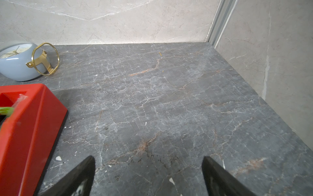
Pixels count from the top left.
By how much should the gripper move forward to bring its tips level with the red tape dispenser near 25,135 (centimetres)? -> 3.0 cm.
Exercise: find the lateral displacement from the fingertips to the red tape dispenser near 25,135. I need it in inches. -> 5.3 in left.
